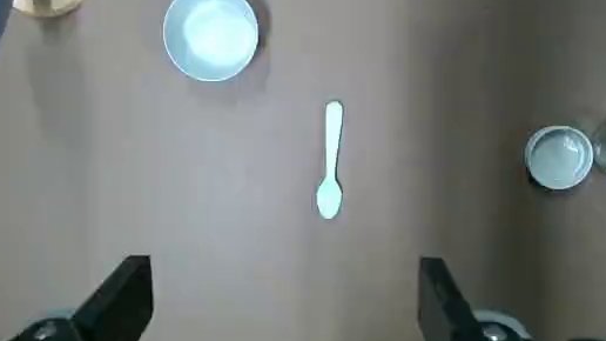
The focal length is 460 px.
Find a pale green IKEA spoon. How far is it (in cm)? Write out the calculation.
Position in the image: (329, 189)
Opposite edges: (328, 218), (330, 101)
Apparent span = √((330 - 328)² + (218 - 101)²) = 117 px
Real span ≈ 16.1 cm
Depth = focal length × real span / apparent span = 460 × 16.1 / 117 = 63.3 cm
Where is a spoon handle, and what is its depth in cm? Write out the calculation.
Position in the image: (335, 111)
Opposite edges: (334, 101), (334, 178)
Apparent span = 178 - 101 = 77 px
Real span ≈ 10.5 cm
Depth = focal length × real span / apparent span = 460 × 10.5 / 77 = 62.7 cm
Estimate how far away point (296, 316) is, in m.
0.653
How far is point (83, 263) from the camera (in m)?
0.660
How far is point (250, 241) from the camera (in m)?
0.643
